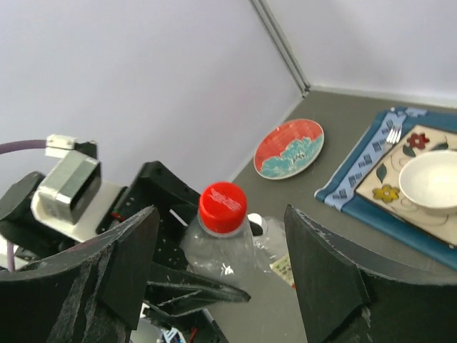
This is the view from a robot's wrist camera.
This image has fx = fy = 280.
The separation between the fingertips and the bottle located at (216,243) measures 5.6 cm.
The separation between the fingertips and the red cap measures 1.8 cm.
